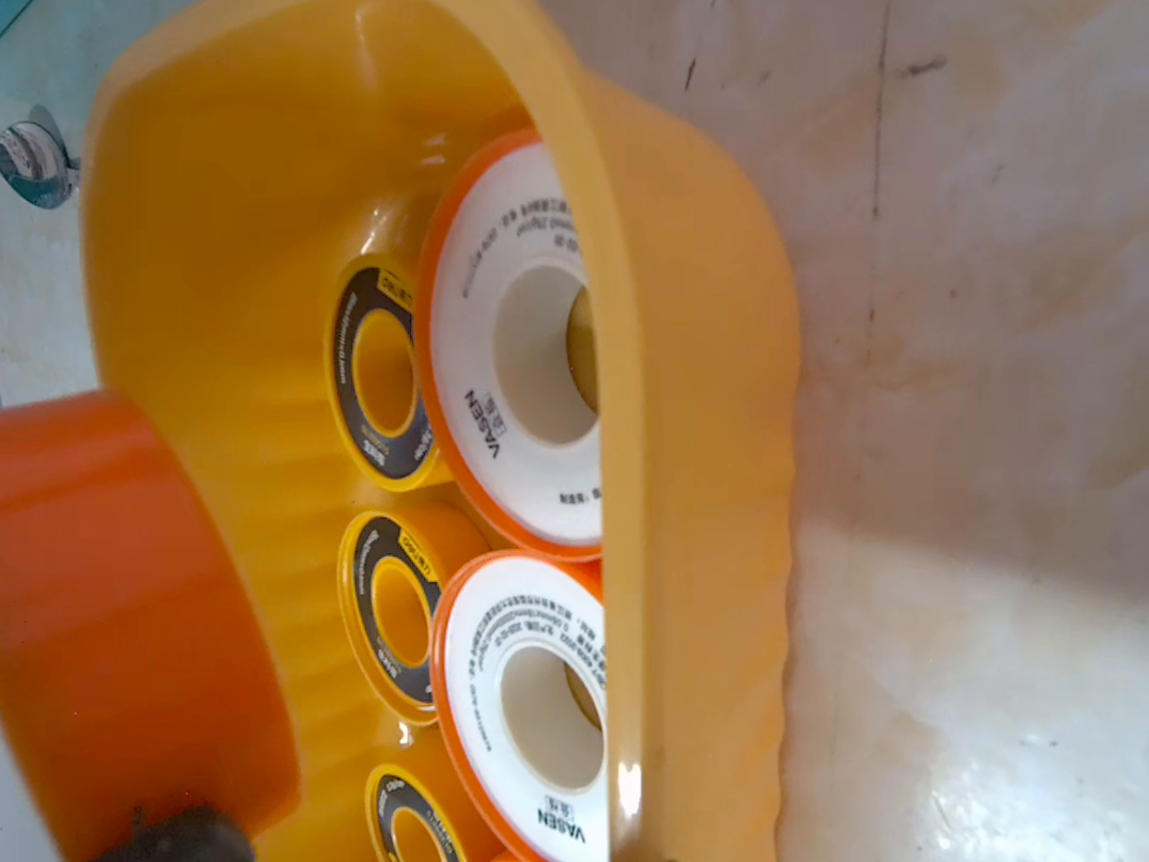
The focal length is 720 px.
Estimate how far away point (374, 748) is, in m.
0.228
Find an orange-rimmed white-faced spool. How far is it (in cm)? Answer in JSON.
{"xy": [80, 622], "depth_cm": 8.9}
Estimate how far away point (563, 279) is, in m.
0.137
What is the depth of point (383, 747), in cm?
22.8
